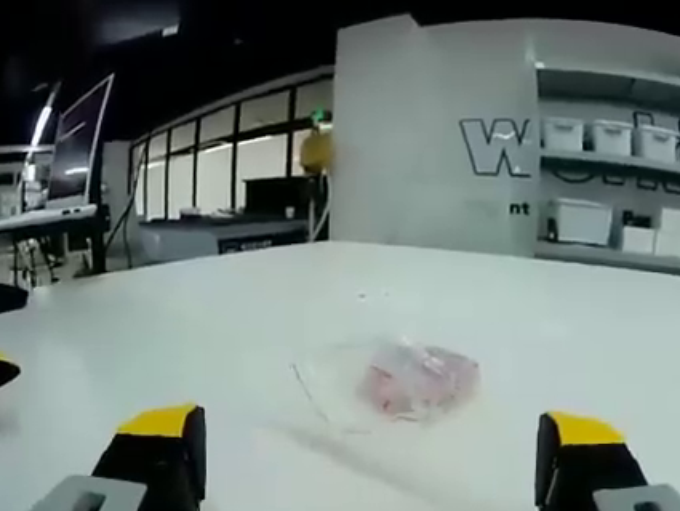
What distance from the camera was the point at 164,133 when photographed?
542.3 centimetres

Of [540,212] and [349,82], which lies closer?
[540,212]

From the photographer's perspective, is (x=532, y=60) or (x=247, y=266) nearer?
(x=247, y=266)

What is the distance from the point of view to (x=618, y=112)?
6.246 ft

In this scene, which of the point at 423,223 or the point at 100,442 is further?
the point at 423,223

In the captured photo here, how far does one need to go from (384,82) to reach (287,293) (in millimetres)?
2971

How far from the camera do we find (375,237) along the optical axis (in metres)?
3.119

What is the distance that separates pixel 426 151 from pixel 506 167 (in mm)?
719

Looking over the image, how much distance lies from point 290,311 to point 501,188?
2.640 m

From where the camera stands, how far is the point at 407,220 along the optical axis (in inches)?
116.74

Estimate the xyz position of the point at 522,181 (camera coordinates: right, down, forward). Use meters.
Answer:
(1.500, -0.618, 2.453)

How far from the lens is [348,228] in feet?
10.576

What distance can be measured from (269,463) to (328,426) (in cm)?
4.6

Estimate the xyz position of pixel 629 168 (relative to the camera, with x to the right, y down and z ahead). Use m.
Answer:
(2.274, -0.703, 1.866)

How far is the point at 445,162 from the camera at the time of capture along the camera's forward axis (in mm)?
2749

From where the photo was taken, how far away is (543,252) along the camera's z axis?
2004 millimetres

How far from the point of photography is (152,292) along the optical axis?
467 mm

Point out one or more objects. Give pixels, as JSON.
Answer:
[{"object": "white table", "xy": [663, 358]}, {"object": "resealable bag", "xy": [396, 382]}]
